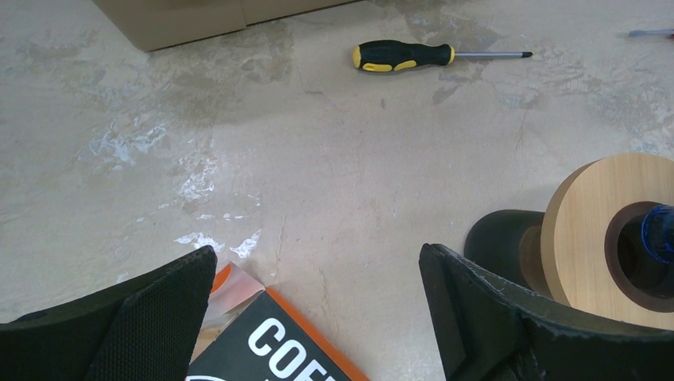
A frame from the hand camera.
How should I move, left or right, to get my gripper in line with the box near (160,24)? Easy: left.
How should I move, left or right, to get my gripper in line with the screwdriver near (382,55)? Easy: right.
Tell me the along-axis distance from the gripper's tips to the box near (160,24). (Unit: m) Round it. About 0.23 m, forward only.
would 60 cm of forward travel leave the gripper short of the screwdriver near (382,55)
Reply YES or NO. NO
